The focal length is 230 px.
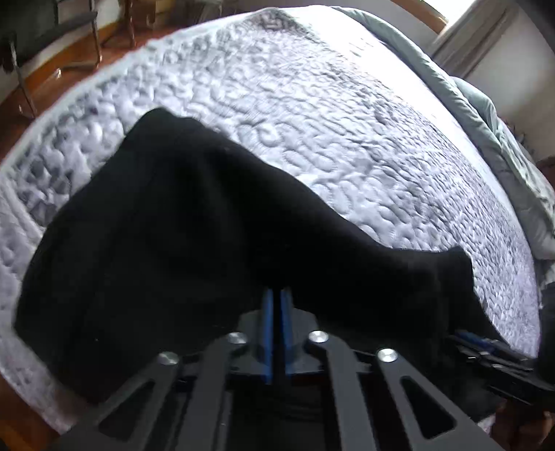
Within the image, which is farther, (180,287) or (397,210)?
(397,210)

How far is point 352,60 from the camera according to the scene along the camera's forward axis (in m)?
0.442

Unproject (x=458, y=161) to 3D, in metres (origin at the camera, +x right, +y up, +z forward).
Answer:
(0.461, 0.169, 0.420)

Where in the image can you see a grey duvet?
(493, 133)

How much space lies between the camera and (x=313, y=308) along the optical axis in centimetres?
13.3

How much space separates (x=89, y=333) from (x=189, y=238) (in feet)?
0.285

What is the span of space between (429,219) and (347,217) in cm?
14.4

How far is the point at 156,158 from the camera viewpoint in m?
0.125

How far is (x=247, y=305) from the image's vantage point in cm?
12.1

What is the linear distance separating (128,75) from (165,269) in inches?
9.92

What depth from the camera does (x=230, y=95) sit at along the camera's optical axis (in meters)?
0.210

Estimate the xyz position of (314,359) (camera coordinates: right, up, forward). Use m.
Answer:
(0.013, -0.045, 0.066)

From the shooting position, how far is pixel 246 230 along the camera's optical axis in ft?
0.416

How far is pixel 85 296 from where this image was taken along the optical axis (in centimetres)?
9.0

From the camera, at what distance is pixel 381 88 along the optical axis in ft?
1.327

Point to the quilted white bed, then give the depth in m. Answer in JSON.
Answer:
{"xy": [346, 126], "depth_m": 0.257}

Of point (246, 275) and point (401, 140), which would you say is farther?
point (401, 140)

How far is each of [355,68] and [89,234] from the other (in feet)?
1.856

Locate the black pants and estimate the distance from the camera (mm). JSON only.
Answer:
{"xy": [172, 251], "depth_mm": 120}

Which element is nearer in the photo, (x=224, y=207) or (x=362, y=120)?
(x=224, y=207)
